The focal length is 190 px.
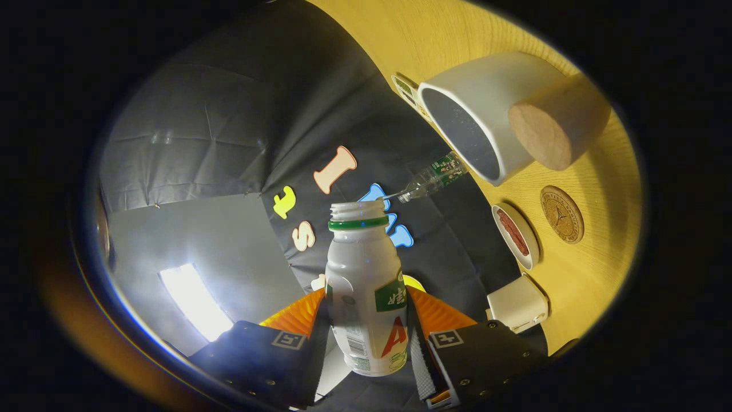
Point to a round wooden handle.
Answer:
(558, 123)

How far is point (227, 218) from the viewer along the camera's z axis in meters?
1.21

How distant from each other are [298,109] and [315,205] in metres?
0.63

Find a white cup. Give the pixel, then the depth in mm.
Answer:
(480, 115), 58 mm

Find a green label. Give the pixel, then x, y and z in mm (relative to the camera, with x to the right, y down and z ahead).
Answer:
[437,176], at (150, -94, 393)

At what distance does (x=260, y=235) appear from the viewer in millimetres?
1353

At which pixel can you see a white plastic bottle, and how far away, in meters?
(366, 292), 0.097 meters

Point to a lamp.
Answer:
[194, 300]

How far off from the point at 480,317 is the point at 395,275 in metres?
0.96

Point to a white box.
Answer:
(517, 303)

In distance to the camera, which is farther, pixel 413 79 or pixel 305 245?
pixel 305 245

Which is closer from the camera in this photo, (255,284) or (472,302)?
(472,302)

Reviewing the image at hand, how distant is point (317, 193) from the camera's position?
1040 millimetres

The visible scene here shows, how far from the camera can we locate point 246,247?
1251 mm

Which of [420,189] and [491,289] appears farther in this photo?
[491,289]

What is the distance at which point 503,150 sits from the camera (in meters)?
0.06

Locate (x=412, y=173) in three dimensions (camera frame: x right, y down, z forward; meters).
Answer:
(0.185, -0.199, 0.790)

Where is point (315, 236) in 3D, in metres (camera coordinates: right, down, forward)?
(-0.328, 0.160, 1.090)

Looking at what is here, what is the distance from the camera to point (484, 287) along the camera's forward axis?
2.219ft

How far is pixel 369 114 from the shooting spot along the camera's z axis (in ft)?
2.69

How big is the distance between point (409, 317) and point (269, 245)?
1.54 m

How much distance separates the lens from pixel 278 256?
1358 mm

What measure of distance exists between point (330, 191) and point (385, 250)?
3.097 feet
